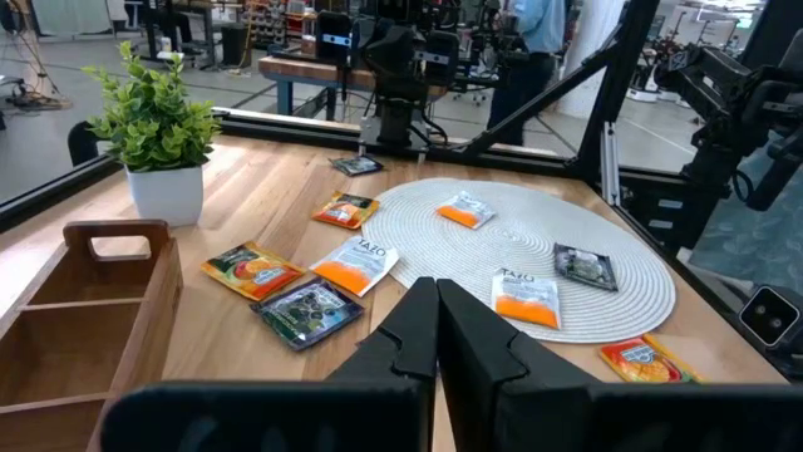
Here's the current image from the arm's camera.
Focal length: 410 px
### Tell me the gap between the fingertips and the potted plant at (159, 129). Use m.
Around 0.391 m

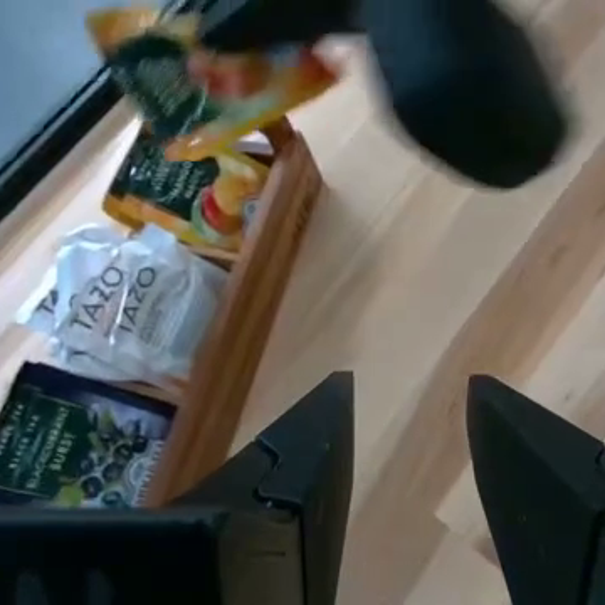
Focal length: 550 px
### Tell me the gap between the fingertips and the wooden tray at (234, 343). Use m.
Around 0.192 m

